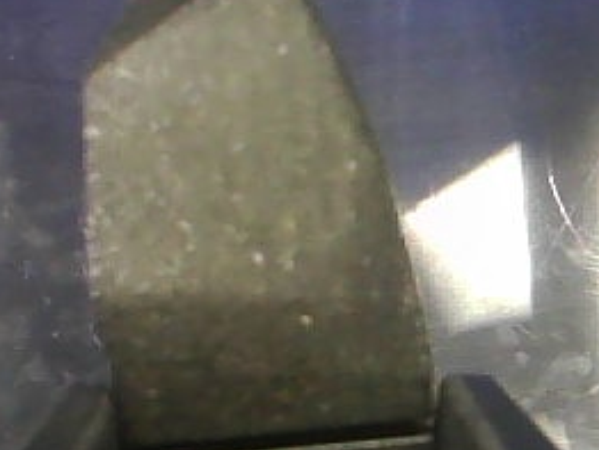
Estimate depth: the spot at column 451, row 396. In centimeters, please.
11.2 cm
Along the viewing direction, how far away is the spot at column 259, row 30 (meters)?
0.112 m
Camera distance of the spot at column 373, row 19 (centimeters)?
37.7 cm
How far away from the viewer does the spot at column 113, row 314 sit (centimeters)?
11.4 cm
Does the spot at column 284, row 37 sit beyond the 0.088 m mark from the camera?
yep
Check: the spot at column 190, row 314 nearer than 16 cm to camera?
yep
